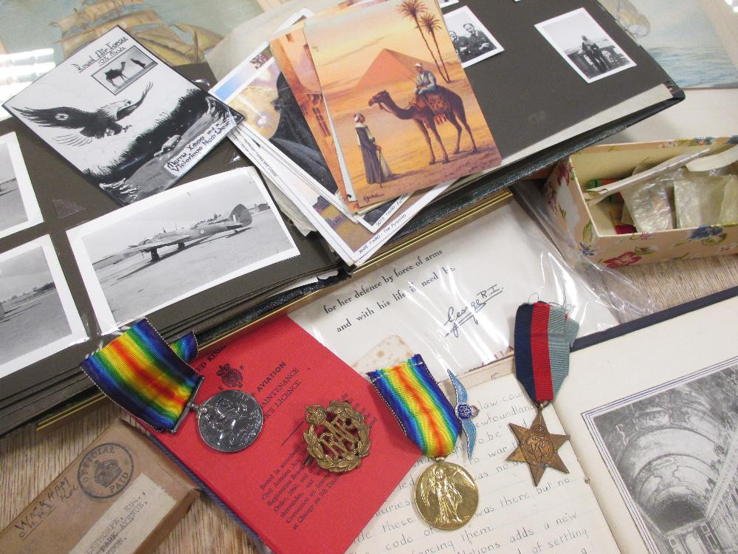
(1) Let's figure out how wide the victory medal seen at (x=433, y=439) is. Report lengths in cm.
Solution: 3.4
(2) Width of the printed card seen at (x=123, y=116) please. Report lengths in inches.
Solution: 3.8
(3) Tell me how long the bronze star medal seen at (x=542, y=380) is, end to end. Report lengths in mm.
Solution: 113
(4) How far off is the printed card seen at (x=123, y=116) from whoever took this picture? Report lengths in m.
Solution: 0.411
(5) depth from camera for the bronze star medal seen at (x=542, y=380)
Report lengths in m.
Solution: 0.397
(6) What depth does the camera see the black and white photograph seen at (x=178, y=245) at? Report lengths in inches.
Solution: 15.2
